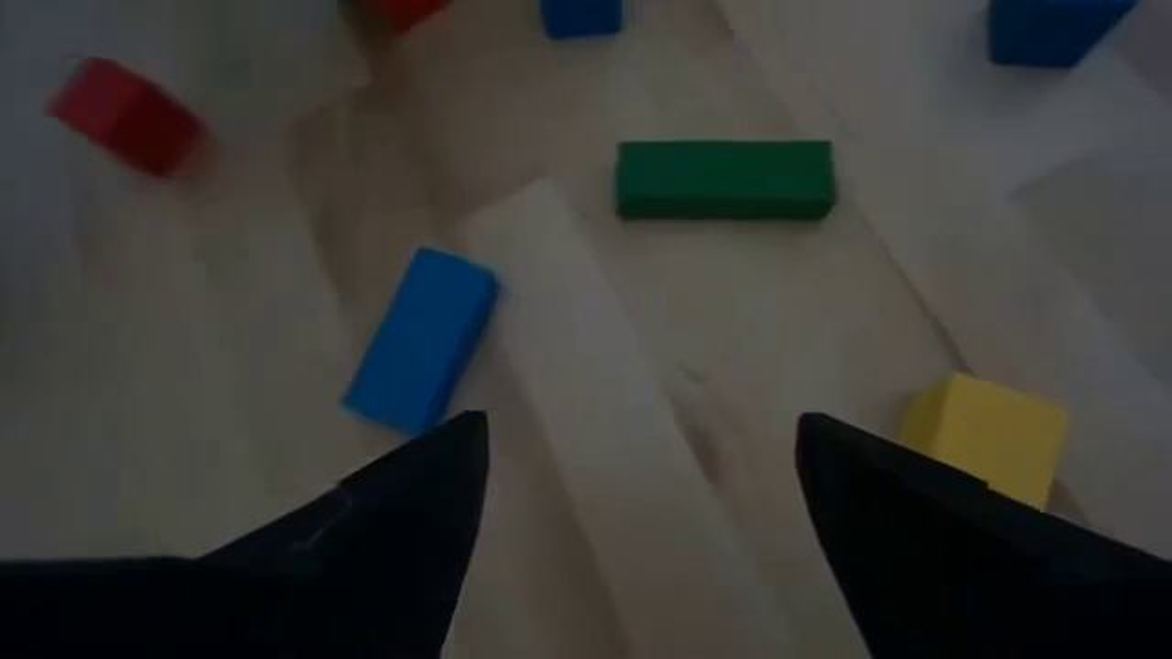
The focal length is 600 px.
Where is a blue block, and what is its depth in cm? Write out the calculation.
Location: (422, 348)
Edges: (385, 424), (464, 261)
Apparent size = √((464 − 385)² + (424 − 261)²) = 181 px
Actual size ≈ 6.2 cm
Depth = focal length × actual size / apparent size = 600 × 6.2 / 181 = 20.6 cm
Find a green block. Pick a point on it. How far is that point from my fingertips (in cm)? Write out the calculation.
Where the fingertips would meet: at (648, 434), depth ≈ 10.9 cm
Green block: at (682, 180), depth ≈ 20.8 cm
Forward = object depth − fingertip depth = 20.8 − 10.9 = 9.9 cm
Right of the fingertips ≈ 2.1 cm
Down from the fingertips ≈ -7.2 cm
Straight-line distance = √(forward² + right² + down²) = √(9.9² + 2.1² + (-7.2)²) = 12.4 cm
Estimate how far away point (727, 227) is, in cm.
21.6
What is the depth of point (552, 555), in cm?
19.2
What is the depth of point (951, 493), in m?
0.072
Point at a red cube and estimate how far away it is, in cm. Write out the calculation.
Location: (112, 103)
Edges: (108, 148), (151, 83)
Apparent size = √((151 − 108)² + (148 − 83)²) = 78 px
Actual size ≈ 3.0 cm
Depth = focal length × actual size / apparent size = 600 × 3.0 / 78 = 23.1 cm
